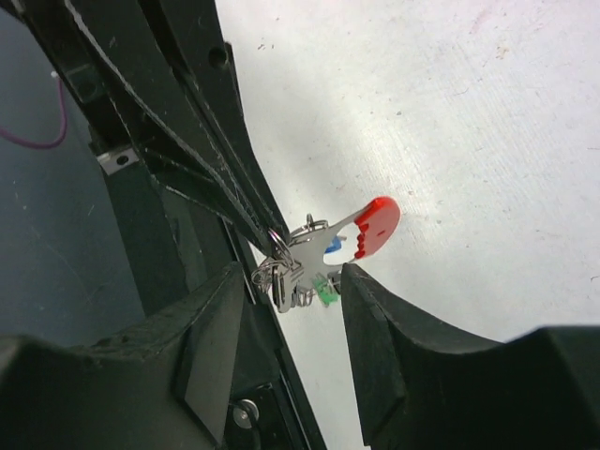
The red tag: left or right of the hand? Right, that's it.
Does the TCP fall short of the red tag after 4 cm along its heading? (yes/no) yes
